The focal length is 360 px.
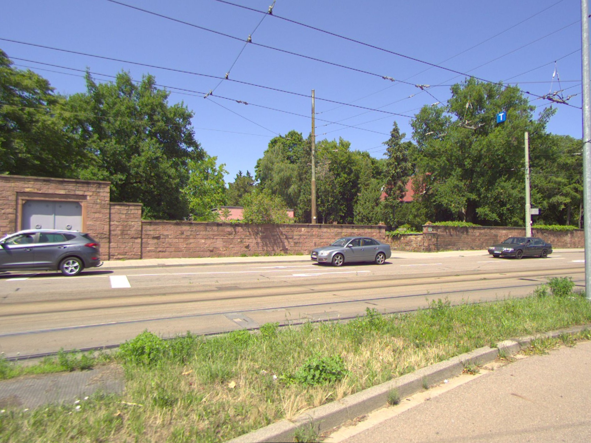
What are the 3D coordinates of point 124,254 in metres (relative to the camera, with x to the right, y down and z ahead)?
(-8.79, 1.61, 18.57)

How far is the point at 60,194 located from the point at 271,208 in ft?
38.6

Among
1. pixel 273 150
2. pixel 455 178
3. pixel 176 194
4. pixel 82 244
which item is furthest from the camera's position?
pixel 273 150

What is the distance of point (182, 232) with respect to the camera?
65.4 feet

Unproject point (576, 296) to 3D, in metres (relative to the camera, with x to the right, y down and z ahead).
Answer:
(5.12, 1.32, 6.68)

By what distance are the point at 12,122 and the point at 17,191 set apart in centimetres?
929

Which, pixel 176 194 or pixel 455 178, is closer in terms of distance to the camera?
pixel 176 194

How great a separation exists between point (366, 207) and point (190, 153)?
2158 cm

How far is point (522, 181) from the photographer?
42215 millimetres

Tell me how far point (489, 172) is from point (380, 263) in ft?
115

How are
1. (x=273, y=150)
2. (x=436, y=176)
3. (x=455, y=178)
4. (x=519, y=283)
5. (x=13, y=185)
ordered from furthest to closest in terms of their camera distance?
(x=273, y=150) > (x=436, y=176) > (x=455, y=178) > (x=13, y=185) > (x=519, y=283)

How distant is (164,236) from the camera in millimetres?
19598

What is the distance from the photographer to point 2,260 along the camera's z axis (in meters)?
12.0

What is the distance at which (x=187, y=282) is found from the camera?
11.8 meters

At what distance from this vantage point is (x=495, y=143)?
40859 mm

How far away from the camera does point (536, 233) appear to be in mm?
35064

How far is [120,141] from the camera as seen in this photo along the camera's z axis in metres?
32.0

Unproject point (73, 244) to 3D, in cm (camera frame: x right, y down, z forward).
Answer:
(-803, 81, 1307)

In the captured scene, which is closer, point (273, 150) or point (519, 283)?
point (519, 283)

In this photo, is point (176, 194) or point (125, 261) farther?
point (176, 194)

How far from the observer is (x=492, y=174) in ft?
147

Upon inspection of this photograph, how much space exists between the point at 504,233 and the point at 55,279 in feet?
112

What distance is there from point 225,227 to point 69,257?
30.0 feet
